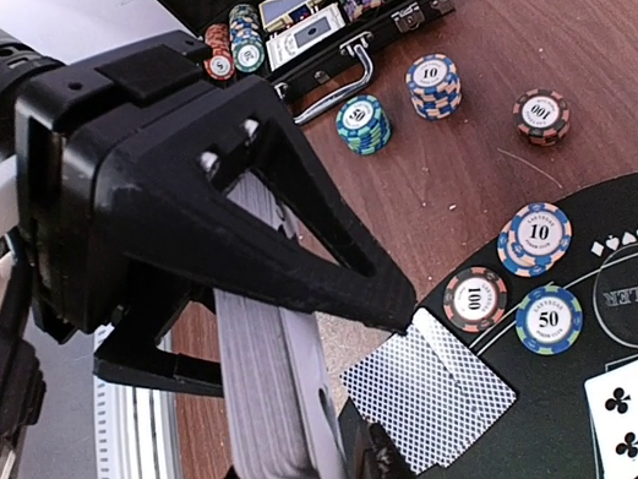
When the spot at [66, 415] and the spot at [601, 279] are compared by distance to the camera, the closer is the spot at [601, 279].
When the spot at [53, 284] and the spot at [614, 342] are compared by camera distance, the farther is the spot at [614, 342].
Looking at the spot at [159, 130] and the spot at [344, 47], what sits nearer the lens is the spot at [159, 130].
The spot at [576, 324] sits 0.202 m from the camera.
